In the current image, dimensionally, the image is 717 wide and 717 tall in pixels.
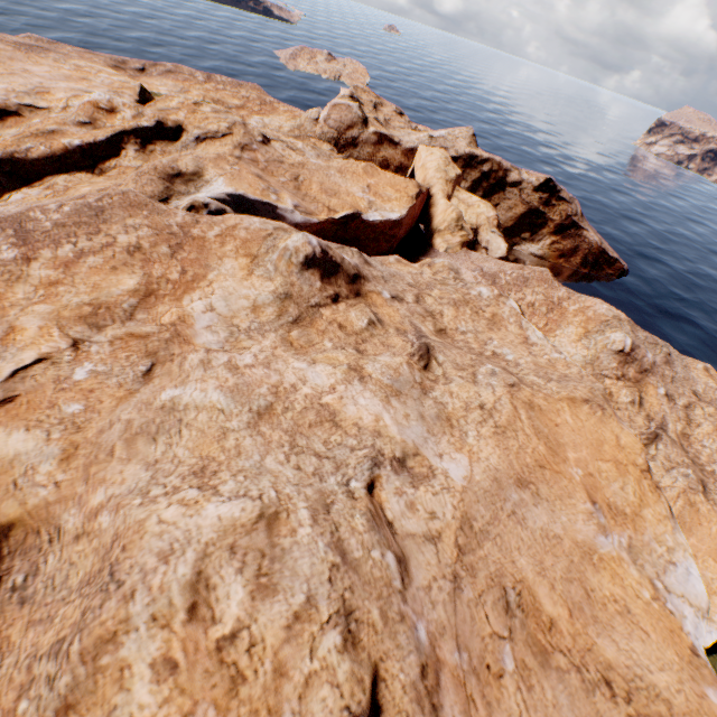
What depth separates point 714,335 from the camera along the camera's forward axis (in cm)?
5272

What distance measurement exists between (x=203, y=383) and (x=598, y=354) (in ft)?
101

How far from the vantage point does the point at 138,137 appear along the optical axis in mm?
29859

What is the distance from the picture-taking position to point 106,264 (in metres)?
18.0

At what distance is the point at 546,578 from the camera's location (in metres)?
13.0

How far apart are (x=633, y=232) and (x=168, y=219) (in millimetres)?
89677

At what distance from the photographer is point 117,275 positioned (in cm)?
1791

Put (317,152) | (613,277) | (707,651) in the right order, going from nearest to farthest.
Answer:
(707,651), (317,152), (613,277)

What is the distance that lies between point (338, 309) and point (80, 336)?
1232 centimetres

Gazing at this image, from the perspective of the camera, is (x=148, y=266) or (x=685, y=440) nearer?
(x=148, y=266)

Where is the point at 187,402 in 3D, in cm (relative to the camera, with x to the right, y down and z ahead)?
(-691, 179, 1449)

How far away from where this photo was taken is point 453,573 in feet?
39.6

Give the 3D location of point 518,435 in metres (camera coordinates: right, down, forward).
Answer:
(7.08, 3.40, 15.89)

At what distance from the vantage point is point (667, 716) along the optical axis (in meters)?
10.9

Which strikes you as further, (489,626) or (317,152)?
(317,152)

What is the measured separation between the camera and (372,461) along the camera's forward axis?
1366 centimetres

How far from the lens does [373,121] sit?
51812mm

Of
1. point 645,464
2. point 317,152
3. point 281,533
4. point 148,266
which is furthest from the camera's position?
point 317,152

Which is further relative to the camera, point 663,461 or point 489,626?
point 663,461

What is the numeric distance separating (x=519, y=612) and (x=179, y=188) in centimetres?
2963

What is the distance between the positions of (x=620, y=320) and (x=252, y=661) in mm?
36802

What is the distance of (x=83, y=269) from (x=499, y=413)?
826 inches

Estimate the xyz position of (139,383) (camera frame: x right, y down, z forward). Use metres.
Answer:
(-9.21, 1.06, 15.07)
